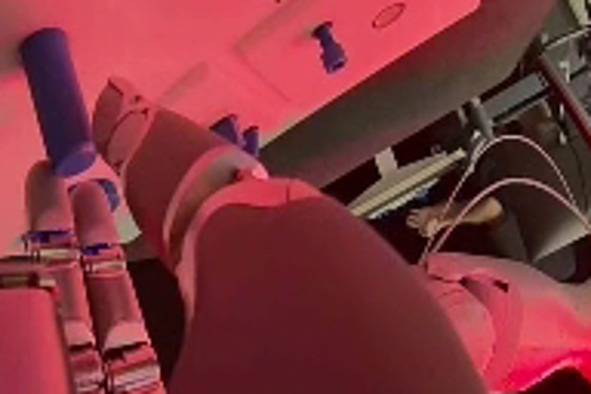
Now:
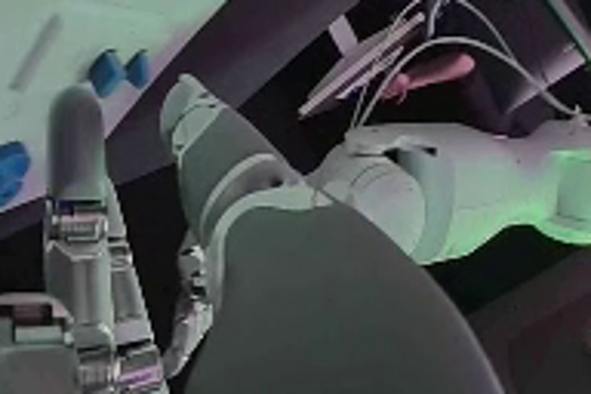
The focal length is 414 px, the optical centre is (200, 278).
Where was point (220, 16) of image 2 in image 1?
[320, 115]
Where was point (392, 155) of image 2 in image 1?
[465, 283]
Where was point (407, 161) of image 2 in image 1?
[480, 292]
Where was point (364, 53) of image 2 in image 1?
[403, 179]
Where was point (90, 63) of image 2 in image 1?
[211, 124]
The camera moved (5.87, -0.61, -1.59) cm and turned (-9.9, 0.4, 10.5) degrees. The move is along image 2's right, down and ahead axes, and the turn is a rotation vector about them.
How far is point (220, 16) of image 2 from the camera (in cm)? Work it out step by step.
Match in image 1: (320, 115)
Lens distortion: too large to triangulate
Depth by eye ≈ 34.0 cm
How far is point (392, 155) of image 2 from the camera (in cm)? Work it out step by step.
Match in image 1: (465, 283)
Lens distortion: too large to triangulate
Depth by eye ≈ 34.8 cm
